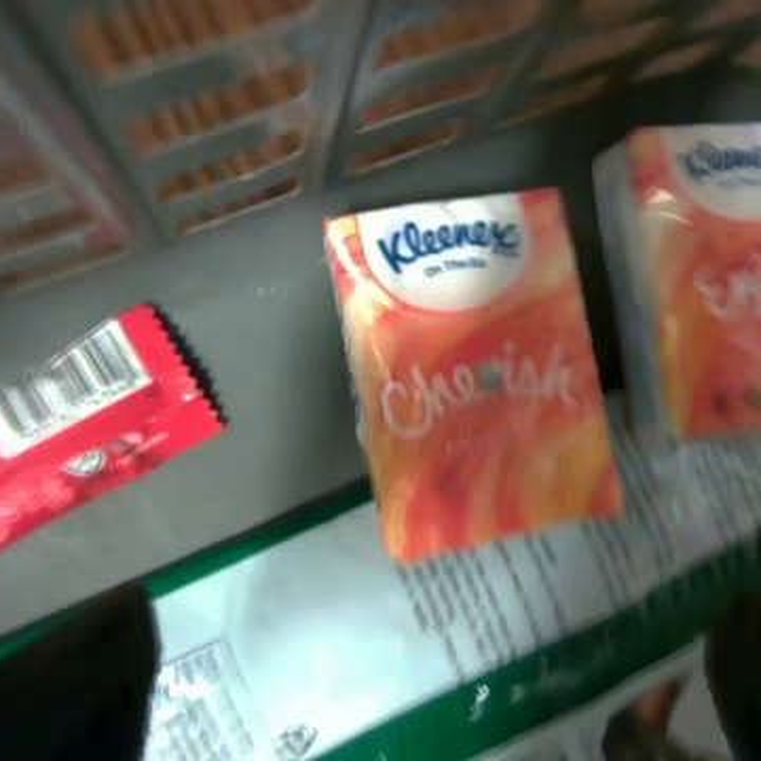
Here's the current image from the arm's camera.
**Question:** Would someone who claims the barcode lies right of the image centre be mistaken?
**Answer:** Yes.

**Question:** Of right or left, which half of the picture lacks the barcode?
**Answer:** Right.

